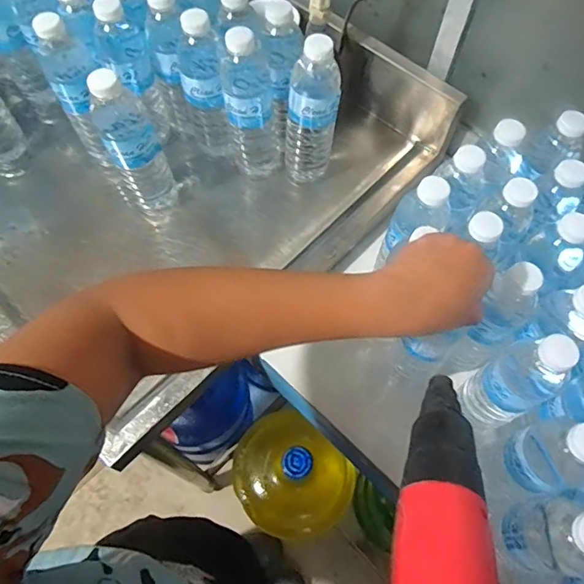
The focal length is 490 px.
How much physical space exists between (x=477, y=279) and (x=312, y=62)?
1.024 ft

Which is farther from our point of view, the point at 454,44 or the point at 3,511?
the point at 454,44

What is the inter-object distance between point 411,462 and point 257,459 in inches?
25.29

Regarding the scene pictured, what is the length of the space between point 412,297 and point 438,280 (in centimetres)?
3.2

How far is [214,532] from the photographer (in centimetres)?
71.4

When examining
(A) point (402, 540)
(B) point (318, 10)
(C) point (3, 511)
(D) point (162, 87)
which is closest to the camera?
(C) point (3, 511)

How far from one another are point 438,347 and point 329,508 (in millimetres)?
617

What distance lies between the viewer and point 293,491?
0.995 m

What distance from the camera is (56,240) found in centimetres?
67.4

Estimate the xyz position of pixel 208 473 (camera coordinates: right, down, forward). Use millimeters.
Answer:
(-200, 438, 1190)

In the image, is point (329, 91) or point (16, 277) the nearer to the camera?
point (329, 91)

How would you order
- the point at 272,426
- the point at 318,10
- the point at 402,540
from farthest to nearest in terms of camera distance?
the point at 272,426, the point at 318,10, the point at 402,540

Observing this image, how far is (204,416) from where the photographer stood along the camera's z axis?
1.080 meters

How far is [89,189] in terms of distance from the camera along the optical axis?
28.08 inches

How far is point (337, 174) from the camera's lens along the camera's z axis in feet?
2.360

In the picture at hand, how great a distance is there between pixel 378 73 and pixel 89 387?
1.958ft

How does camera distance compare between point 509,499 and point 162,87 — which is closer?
point 509,499

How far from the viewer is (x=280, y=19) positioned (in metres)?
0.563

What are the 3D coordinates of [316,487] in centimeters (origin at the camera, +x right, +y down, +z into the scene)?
(4.9, 39.4, 99.5)

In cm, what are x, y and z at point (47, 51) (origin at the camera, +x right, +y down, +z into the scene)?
(-28.3, -27.9, 57.3)

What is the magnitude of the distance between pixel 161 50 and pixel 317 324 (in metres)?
0.447

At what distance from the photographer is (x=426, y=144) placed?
2.389 ft

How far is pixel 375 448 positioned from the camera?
61.0cm
